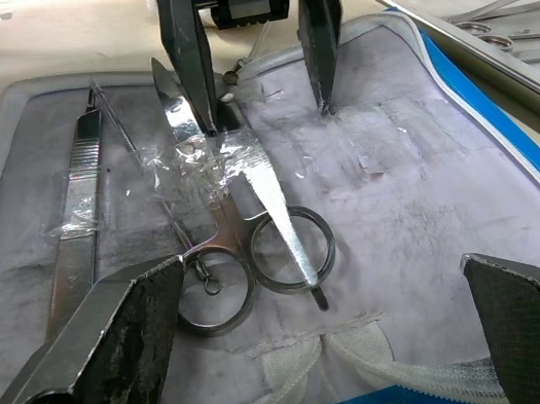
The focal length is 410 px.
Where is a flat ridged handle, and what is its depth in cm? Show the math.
Position in the image: (77, 220)
Endpoints: (62, 215), (97, 219)
Apparent span = sqrt((97 - 62)^2 + (219 - 215)^2) = 35 px
Physical span ≈ 1.0 cm
Distance from the camera = focal length * physical span / apparent span = 410 * 1.0 / 35 = 11.7 cm
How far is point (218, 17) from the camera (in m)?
0.189
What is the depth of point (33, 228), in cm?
10.8
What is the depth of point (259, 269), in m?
0.105
